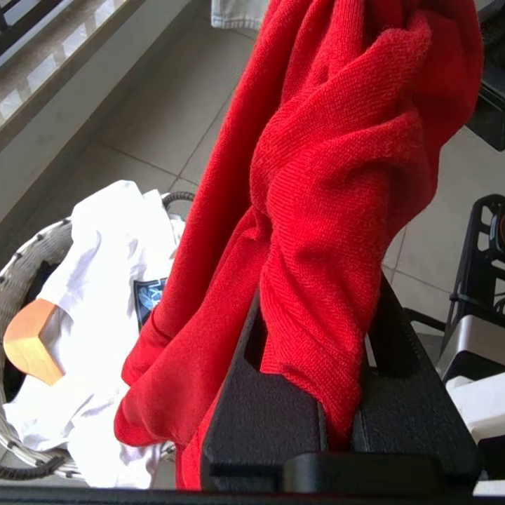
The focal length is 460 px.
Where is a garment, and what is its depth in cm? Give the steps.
Location: (103, 281)
Endpoints: (78, 468), (105, 188)
Size in pixels = sqrt((105 - 78)^2 + (468 - 188)^2) = 281 px
Physical size ≈ 39.0 cm
Distance from the camera = focal length * physical size / size in pixels = 460 * 39.0 / 281 = 63.8 cm
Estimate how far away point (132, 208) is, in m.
0.687
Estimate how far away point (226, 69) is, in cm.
138.5
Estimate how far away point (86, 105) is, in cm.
107.2
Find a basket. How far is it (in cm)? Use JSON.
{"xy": [47, 247], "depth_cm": 68.3}
